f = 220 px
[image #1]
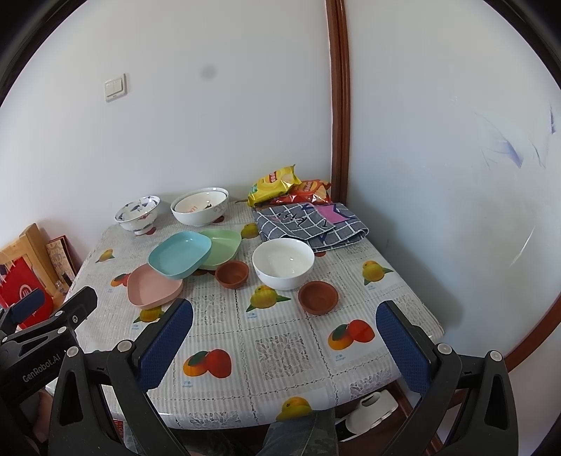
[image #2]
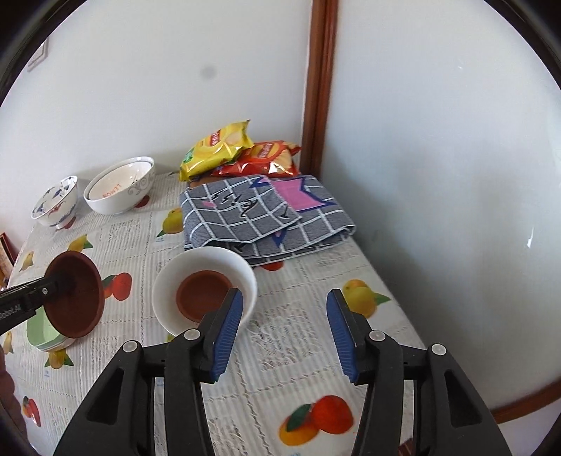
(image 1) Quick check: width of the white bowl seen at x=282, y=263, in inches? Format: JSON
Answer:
{"estimate_in": 4.7}
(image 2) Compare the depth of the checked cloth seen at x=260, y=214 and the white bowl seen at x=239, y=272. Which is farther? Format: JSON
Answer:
{"estimate": "checked cloth"}
